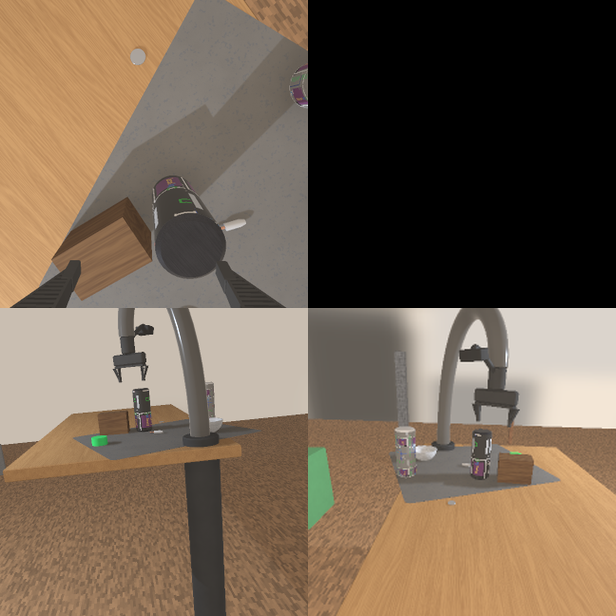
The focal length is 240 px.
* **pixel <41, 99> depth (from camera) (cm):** 29.0
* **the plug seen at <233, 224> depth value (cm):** 30.8
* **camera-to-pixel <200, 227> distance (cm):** 17.6
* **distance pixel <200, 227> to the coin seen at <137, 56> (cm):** 20.6
